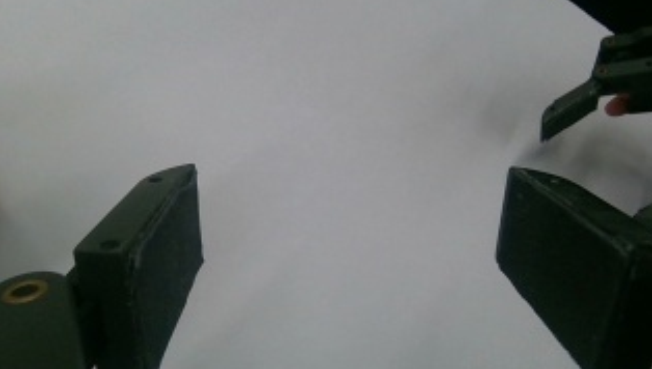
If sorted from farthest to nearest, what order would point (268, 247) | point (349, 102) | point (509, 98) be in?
point (509, 98) > point (349, 102) > point (268, 247)

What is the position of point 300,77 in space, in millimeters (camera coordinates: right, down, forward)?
(-16, -63, 268)

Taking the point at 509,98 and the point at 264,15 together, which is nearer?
the point at 264,15

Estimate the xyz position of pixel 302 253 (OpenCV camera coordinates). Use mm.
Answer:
(-11, 32, 207)

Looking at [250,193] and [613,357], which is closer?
[613,357]

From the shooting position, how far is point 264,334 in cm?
18.0

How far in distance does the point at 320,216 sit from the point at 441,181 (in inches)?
3.42

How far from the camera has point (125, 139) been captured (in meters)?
0.202

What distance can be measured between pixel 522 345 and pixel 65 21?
11.21 inches

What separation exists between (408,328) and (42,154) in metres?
0.177

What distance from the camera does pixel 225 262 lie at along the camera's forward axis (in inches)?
7.47

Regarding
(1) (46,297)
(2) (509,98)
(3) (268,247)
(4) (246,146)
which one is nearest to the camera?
(1) (46,297)

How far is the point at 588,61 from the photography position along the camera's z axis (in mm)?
419

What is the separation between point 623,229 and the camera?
0.251ft

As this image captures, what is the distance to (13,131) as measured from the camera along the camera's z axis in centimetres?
18.4

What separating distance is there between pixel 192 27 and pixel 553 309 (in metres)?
0.237

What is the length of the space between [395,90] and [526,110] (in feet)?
0.371

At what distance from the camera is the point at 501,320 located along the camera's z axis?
0.232 m

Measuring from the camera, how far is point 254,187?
0.216 meters

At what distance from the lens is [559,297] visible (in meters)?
0.085

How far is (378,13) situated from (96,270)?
12.27 inches

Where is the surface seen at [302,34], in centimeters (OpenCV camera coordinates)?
(-1.6, -9.7, 29.1)

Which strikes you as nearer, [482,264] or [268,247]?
[268,247]
